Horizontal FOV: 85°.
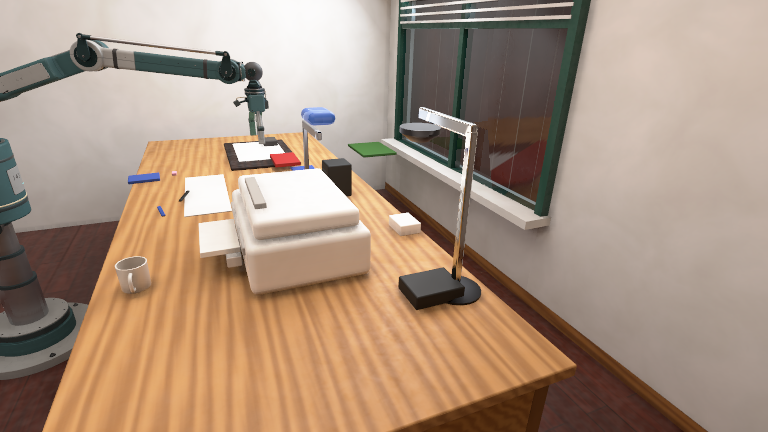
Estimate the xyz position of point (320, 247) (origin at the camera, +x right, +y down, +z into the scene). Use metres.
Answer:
(-0.211, 0.105, 1.383)

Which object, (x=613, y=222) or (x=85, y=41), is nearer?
(x=85, y=41)

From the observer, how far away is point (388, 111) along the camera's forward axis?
4212 millimetres

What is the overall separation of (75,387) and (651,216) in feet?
6.937

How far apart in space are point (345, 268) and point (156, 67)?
1.191 metres

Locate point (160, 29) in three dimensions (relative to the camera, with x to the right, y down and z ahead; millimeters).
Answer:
(-1734, -1447, 3229)

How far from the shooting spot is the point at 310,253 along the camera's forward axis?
1376mm

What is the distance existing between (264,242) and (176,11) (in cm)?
280.3

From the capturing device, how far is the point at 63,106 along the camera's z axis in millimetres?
3172

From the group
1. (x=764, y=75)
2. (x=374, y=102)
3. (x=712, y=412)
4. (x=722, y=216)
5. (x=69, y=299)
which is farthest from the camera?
(x=374, y=102)

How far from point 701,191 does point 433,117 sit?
111.4 centimetres

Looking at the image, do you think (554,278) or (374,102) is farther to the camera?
(374,102)

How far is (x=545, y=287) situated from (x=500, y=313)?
4.269 ft

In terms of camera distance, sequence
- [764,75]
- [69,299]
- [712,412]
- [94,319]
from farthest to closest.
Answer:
1. [69,299]
2. [712,412]
3. [764,75]
4. [94,319]

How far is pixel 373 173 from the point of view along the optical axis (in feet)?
14.540

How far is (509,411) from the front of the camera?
3.700 feet

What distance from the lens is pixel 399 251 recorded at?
1683 millimetres

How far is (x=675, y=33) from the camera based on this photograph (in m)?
1.624

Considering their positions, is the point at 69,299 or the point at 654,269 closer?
the point at 654,269

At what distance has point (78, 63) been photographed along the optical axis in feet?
5.567

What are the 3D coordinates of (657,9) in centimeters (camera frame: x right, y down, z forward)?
(110.0, -83.0, 167.4)

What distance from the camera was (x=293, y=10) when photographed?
354.4 centimetres

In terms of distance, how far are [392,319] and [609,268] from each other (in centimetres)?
132.8
